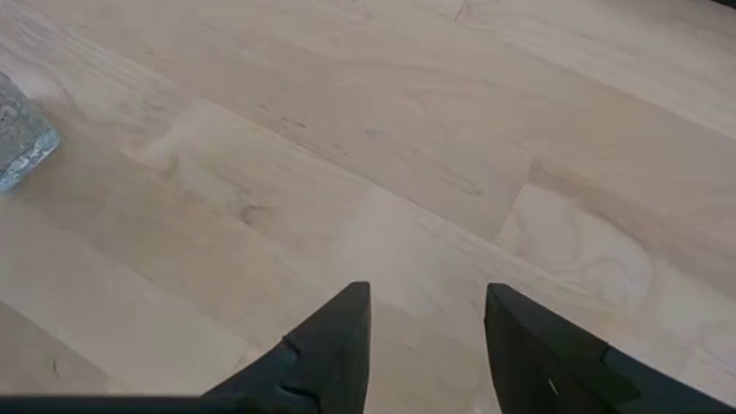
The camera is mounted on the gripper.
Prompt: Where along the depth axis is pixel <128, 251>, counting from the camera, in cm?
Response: 24 centimetres, roughly.

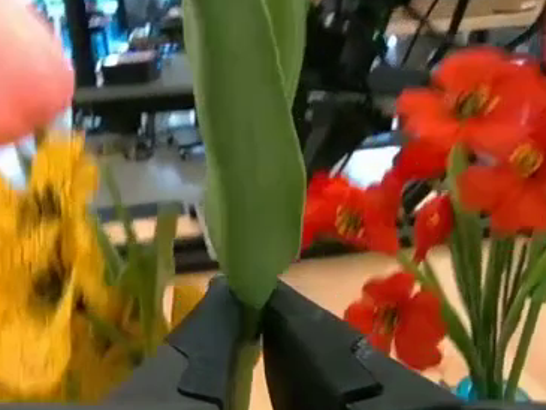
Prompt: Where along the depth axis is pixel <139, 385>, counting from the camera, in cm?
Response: 6 centimetres, roughly.

